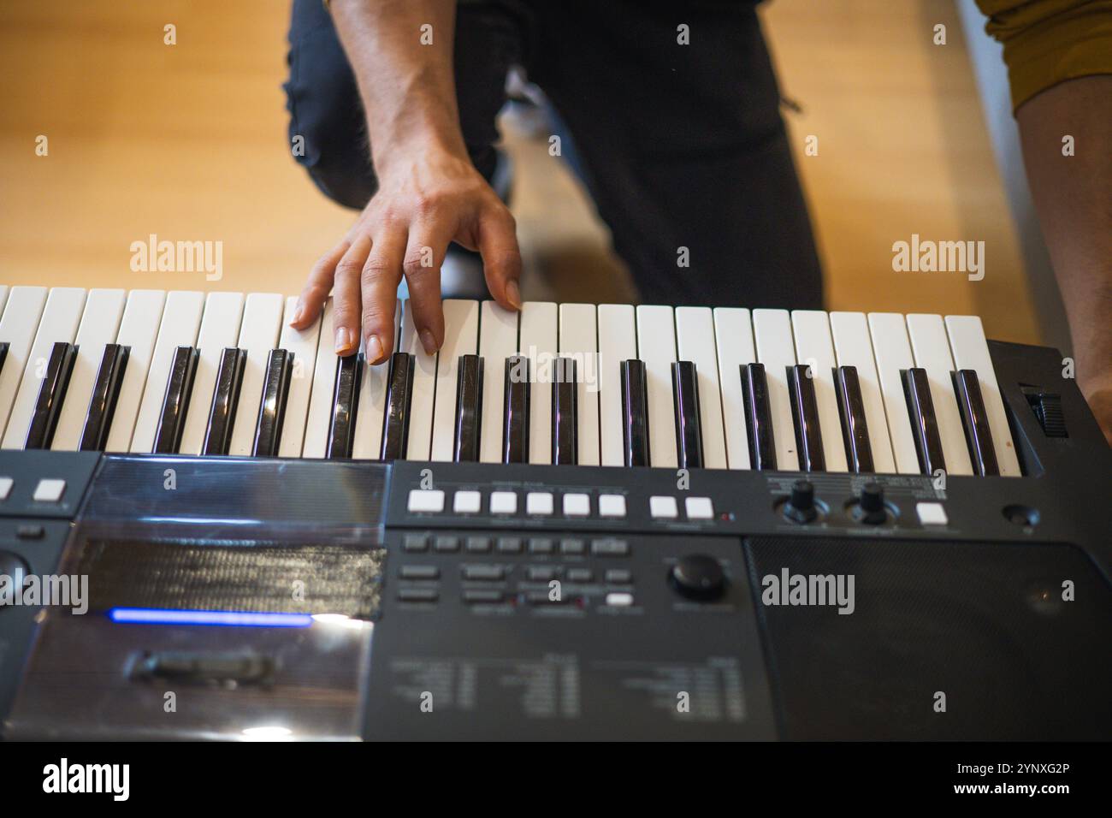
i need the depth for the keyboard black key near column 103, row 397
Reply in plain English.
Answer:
Maybe 28 inches.
